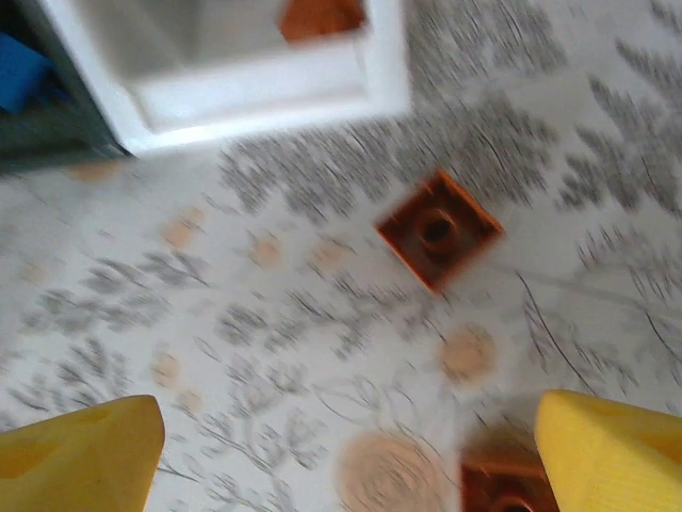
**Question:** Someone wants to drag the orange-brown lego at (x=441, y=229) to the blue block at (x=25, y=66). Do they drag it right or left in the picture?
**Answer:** Left.

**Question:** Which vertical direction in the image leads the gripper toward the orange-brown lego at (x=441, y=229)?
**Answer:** Up.

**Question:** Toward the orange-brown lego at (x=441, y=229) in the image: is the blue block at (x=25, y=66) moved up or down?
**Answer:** Down.

